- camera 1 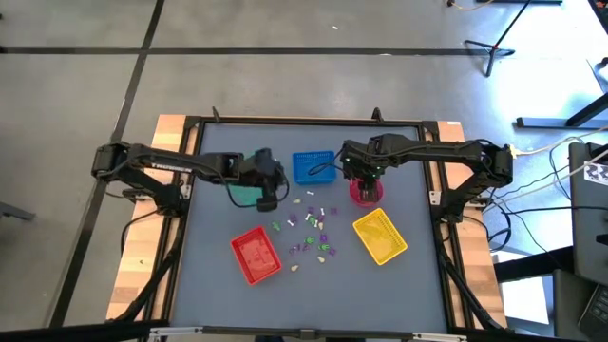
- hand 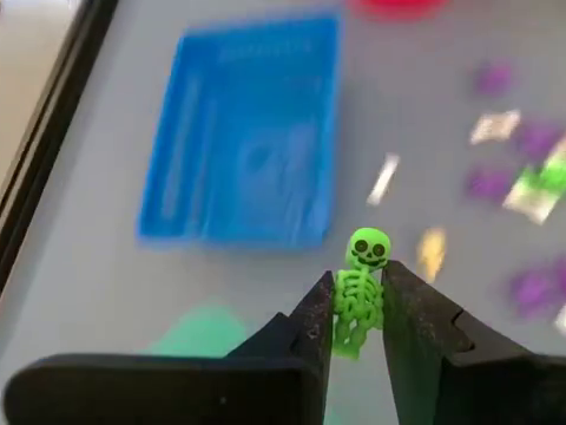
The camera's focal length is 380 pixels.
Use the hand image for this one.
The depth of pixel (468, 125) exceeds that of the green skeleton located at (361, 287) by 0.146 m.
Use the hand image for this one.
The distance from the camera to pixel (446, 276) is 0.218 m.
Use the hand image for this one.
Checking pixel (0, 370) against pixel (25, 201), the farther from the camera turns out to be pixel (25, 201).
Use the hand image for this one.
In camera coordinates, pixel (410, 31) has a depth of 0.285 m.
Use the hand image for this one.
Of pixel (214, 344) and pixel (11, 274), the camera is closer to pixel (214, 344).
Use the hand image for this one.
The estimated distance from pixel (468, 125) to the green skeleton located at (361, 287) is 0.195 m.
